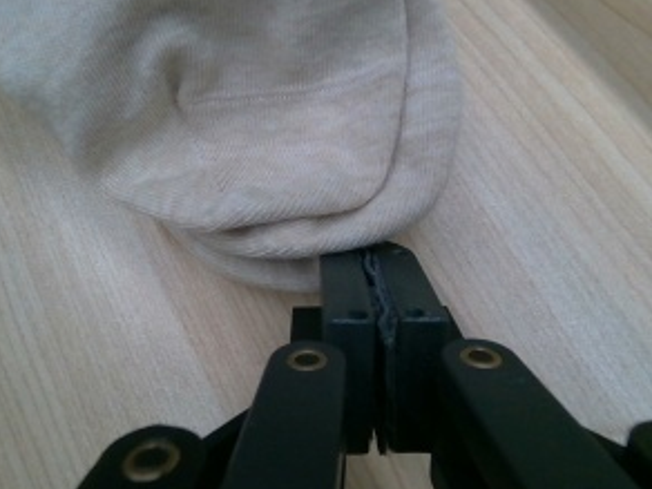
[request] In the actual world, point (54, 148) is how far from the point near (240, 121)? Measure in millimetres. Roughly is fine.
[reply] 67 millimetres or so.
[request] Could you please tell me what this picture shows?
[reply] It shows a black gripper with its jaws closed together beside a folded piece of beige fabric on a pale wood-grain surface.
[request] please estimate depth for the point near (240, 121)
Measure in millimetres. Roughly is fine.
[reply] I'd estimate 90 millimetres.
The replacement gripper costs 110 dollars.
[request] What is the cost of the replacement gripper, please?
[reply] 110 dollars.
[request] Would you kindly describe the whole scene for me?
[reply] A soft, light beige piece of knitted fabric with rounded, layered edges lies at the top of the view. Below it, a black gripper with brass-coloured rings at its joints reaches in, with its jaws together at the fabric's edge. Everything is set against a pale surface with a wood grain.
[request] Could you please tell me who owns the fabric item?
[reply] I'm sorry, but the photo can't tell me who owns it.
